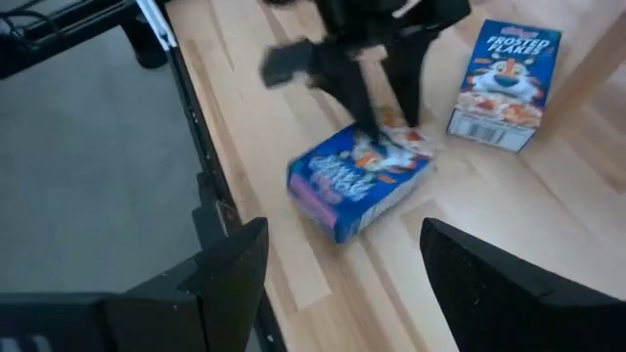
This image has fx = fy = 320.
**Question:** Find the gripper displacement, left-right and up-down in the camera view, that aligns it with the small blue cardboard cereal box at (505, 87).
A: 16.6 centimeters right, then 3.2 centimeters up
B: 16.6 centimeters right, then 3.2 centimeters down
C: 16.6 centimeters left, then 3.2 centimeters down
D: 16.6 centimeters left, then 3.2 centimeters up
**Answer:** A

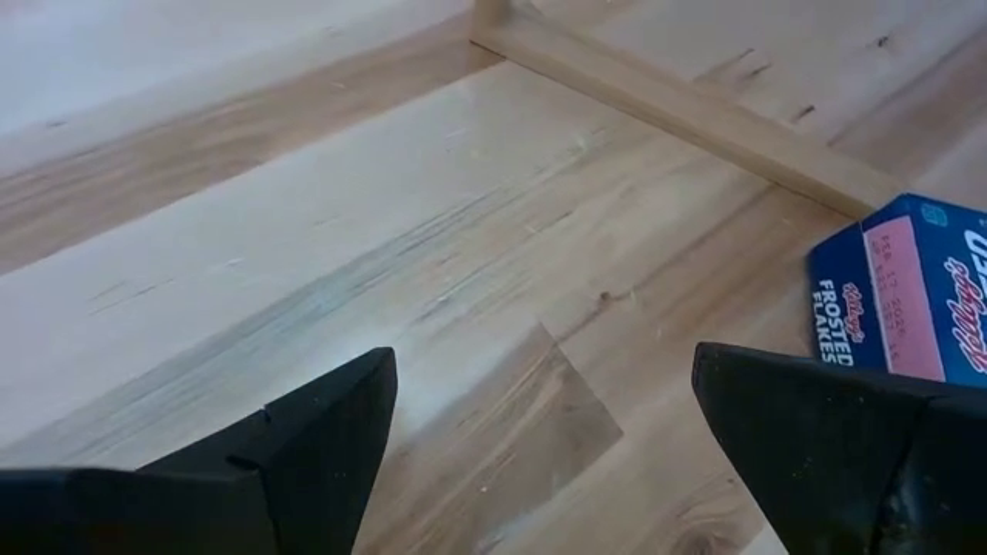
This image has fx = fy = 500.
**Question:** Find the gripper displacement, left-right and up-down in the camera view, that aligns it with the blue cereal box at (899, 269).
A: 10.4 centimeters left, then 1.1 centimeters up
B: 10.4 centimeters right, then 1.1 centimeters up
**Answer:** B

